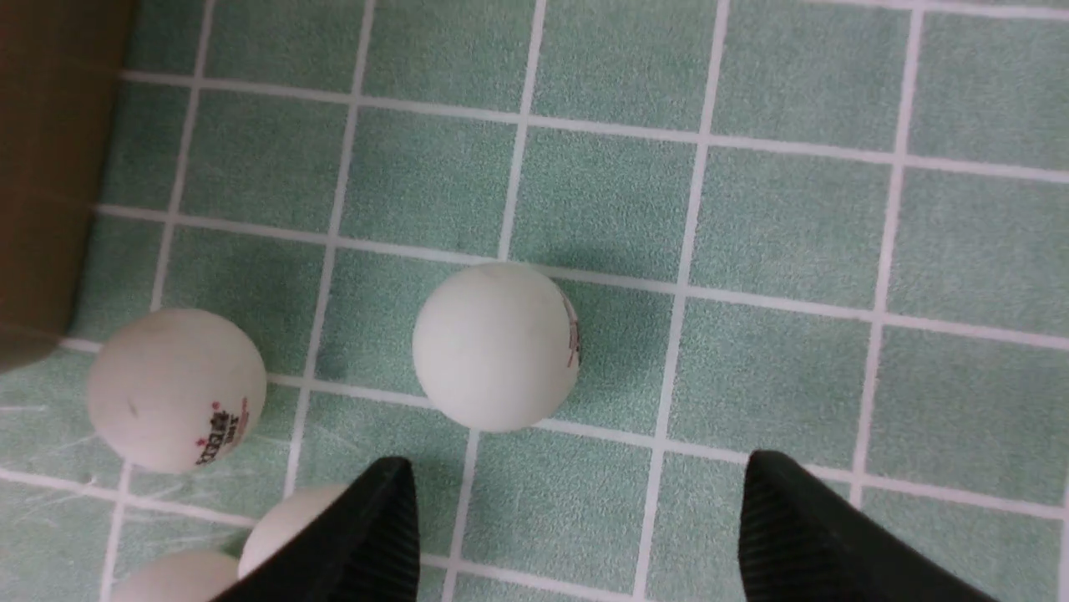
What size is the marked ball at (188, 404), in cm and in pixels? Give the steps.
Actual size ~ 3.8 cm
Opposite edges: (123, 328), (229, 451)
Apparent size = sqrt((229 - 123)**2 + (451 - 328)**2) = 162 px
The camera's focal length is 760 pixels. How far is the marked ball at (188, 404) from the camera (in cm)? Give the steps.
Depth = focal length * actual size / apparent size = 760 * 3.8 / 162 = 17.8 cm
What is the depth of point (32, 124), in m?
0.183
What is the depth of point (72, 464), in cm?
21.4
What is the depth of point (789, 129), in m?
0.193
